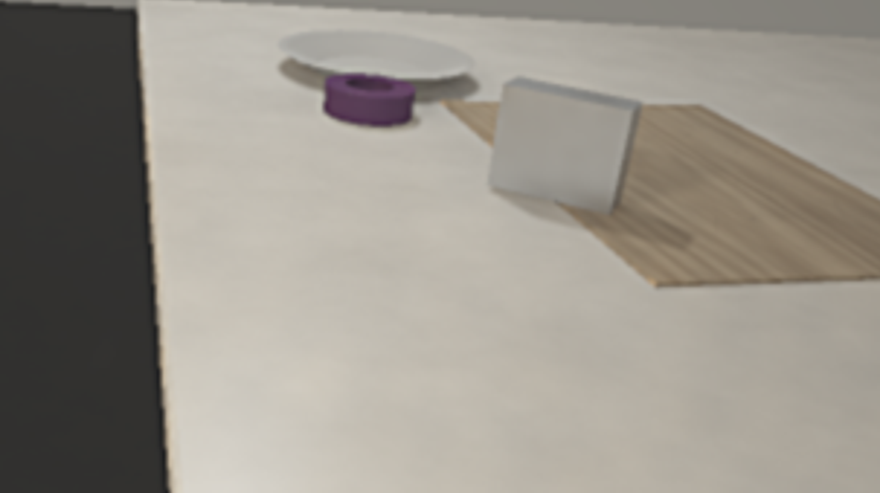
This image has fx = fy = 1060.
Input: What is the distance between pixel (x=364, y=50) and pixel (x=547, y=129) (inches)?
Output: 12 inches
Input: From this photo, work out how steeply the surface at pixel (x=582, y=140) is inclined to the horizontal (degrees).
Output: 90 degrees
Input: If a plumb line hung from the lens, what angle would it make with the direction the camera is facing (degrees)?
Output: 68 degrees
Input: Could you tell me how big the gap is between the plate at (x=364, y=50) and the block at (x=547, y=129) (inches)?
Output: 6 inches
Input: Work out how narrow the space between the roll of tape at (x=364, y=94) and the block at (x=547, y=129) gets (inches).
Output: 4 inches
